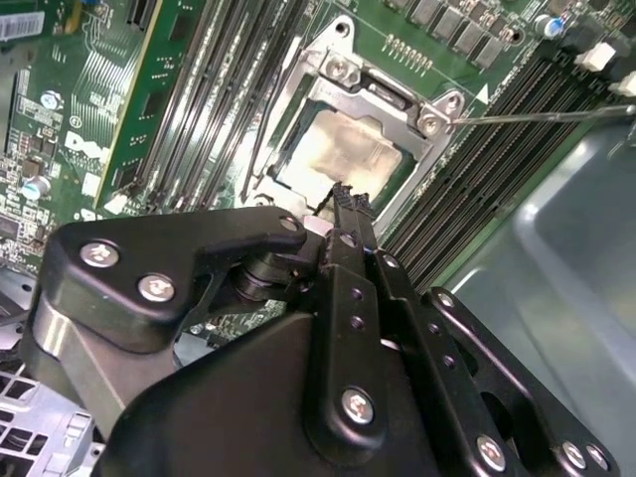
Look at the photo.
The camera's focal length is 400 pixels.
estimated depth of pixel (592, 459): 8 cm
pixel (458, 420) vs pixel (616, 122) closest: pixel (458, 420)
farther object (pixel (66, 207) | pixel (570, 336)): pixel (66, 207)
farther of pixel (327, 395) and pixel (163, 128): pixel (163, 128)
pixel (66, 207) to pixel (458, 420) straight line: 20 cm
